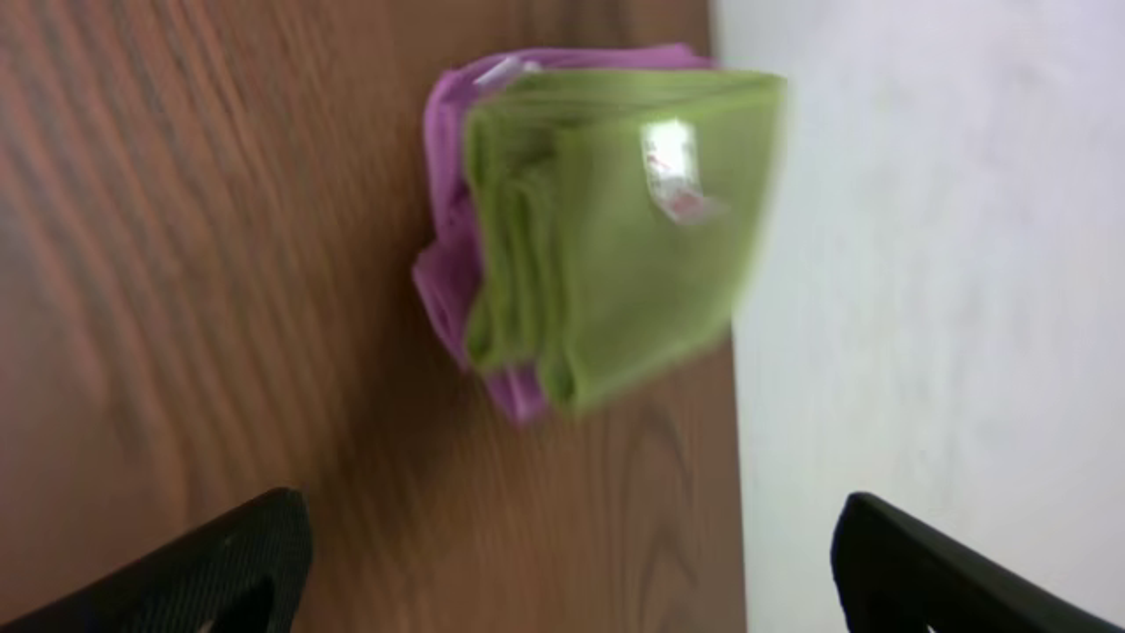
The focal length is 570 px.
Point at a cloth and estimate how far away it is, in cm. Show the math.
Location: (616, 273)
Opposite edges: (624, 71), (624, 387)
Size in the image = 387 − 71 = 316 px
Real size ≈ 12.6 cm
Depth = focal length × real size ÷ size in the image = 570 × 12.6 ÷ 316 = 22.7 cm
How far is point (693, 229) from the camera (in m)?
0.235
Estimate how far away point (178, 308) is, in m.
0.206
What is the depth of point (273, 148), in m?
0.213
